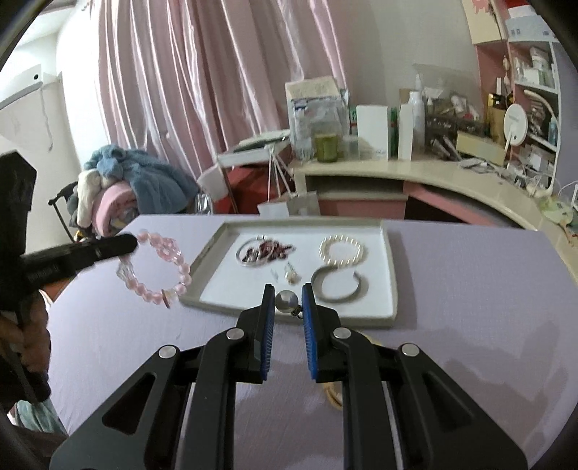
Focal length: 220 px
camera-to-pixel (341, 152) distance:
0.72 meters
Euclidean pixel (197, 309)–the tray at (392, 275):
0.28 meters
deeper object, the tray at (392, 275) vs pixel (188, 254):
pixel (188, 254)
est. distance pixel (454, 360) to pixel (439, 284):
0.11 meters
